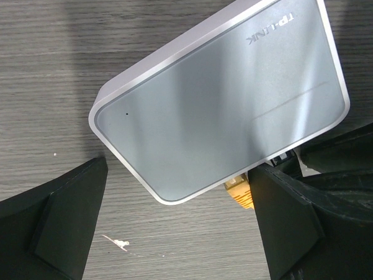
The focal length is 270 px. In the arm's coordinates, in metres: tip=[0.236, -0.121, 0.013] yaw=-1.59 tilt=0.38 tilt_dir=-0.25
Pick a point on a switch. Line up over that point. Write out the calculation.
Switch: at (217, 106)
Spot straight below the gripper: (175, 164)
Error right in the picture ≈ 0.016 m
Error up in the picture ≈ 0.042 m
Picture right, in the arm's axes = (cos(yaw), sin(yaw)) = (cos(-1.59), sin(-1.59)) = (-0.019, -1.000)
Picture up, in the arm's axes = (-sin(yaw), cos(yaw)) = (1.000, -0.019)
Move = error right × picture right + error up × picture up = 0.016 × (-0.019, -1.000) + 0.042 × (1.000, -0.019) = (0.042, -0.017) m
Target = tip + move = (0.236, -0.121) + (0.042, -0.017) = (0.278, -0.138) m
Distance to move = √(0.042² + (-0.017)²) = 0.045 m
Lined up before moving (within 0.02 m)? 0.045 ≥ 0.02, so no
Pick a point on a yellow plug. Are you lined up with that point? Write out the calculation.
Yellow plug: at (239, 190)
Spot straight below the gripper: (175, 164)
Error right in the picture ≈ 0.035 m
Error up in the picture ≈ -0.013 m
Picture right, in the arm's axes = (cos(yaw), sin(yaw)) = (cos(-1.59), sin(-1.59)) = (-0.019, -1.000)
Picture up, in the arm's axes = (-sin(yaw), cos(yaw)) = (1.000, -0.019)
Move = error right × picture right + error up × picture up = 0.035 × (-0.019, -1.000) + (-0.013) × (1.000, -0.019) = (-0.014, -0.035) m
Target = tip + move = (0.236, -0.121) + (-0.014, -0.035) = (0.222, -0.156) m
Distance to move = √((-0.014)² + (-0.035)²) = 0.038 m
Lined up (within 0.02 m)? 0.038 ≥ 0.02, so no
